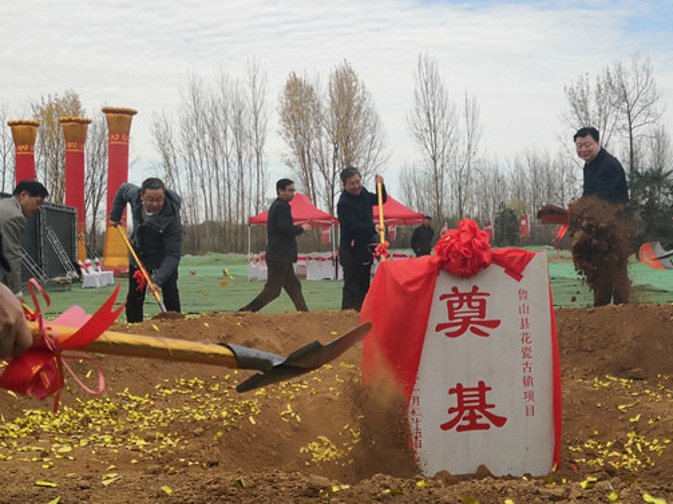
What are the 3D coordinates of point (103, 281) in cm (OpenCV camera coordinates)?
(-463, 58, 1566)

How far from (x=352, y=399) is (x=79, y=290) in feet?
38.7

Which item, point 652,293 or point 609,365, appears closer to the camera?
point 609,365

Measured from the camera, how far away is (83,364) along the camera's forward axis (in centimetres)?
513

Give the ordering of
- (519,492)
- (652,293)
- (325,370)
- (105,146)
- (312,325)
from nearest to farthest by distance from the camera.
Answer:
(519,492) → (325,370) → (312,325) → (652,293) → (105,146)

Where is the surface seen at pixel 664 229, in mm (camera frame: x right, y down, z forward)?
(6202, -430, 14604)

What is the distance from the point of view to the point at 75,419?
452cm

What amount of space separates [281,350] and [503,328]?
3.00 m

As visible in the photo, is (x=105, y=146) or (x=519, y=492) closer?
(x=519, y=492)

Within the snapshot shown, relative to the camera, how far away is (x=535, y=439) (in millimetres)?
3608

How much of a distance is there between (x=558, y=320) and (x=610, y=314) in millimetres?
412

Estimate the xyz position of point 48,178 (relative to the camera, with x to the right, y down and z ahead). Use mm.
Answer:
(-11738, -3009, 32158)

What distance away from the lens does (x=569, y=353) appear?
5936mm

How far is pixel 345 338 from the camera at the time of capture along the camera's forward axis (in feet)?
7.97

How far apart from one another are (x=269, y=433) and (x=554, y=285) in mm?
7532

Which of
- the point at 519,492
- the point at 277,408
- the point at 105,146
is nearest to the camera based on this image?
the point at 519,492

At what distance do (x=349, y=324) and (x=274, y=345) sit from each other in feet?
2.62

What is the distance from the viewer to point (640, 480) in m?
3.18

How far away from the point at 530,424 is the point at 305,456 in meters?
1.21

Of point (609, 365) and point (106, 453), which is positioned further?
point (609, 365)

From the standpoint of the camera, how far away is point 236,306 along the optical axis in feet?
38.0

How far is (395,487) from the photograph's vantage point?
2613mm

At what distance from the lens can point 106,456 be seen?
141 inches
